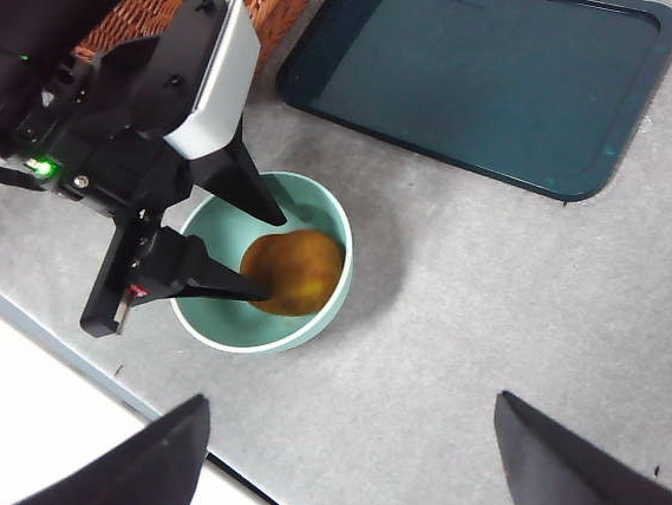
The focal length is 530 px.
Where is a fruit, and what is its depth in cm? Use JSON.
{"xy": [305, 271], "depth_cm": 32.8}
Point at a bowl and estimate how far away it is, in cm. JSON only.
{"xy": [220, 334], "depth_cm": 32.5}
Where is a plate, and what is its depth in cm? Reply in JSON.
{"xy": [484, 88], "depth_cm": 38.8}
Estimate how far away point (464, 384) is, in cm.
32.3
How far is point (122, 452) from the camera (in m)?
0.094
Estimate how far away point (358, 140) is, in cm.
40.6
